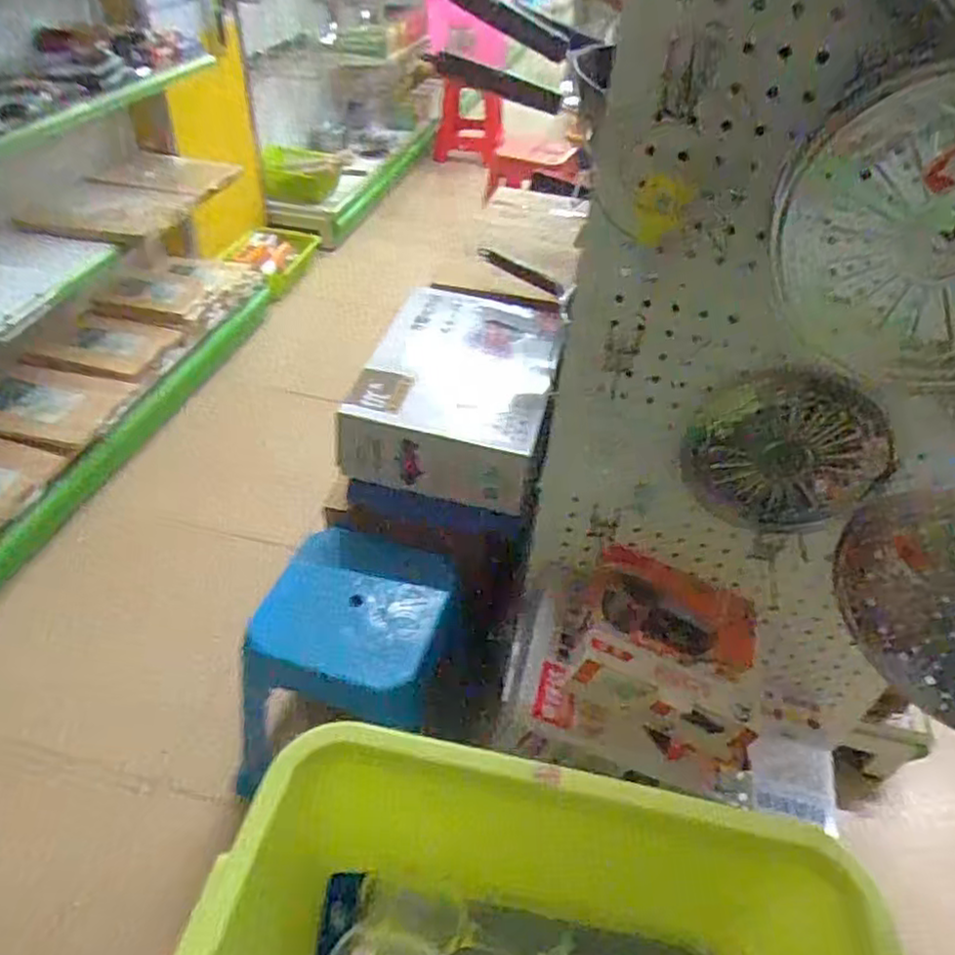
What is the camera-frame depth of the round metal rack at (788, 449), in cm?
89.6
